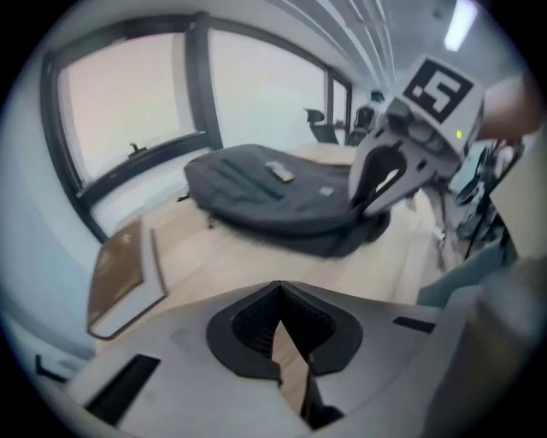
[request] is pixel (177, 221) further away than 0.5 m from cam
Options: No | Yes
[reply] No
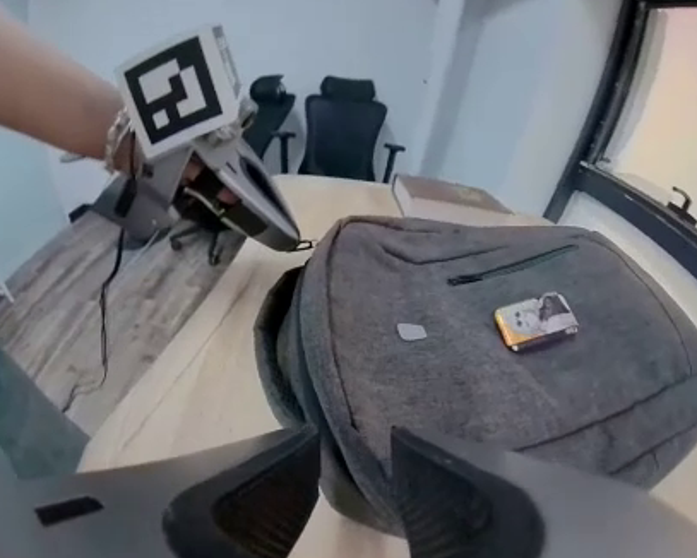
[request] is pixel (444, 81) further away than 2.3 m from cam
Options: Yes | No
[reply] No
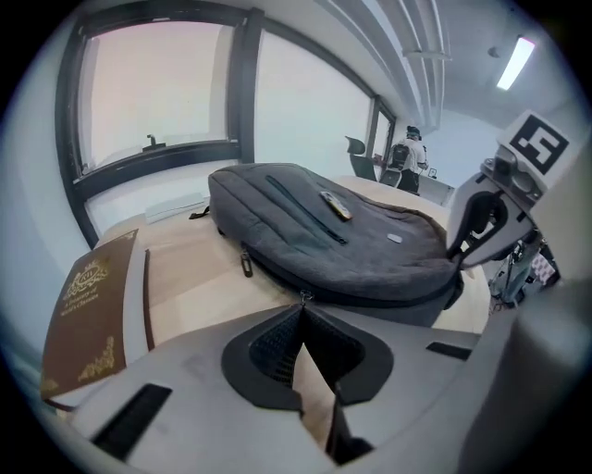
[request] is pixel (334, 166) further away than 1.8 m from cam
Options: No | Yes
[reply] No
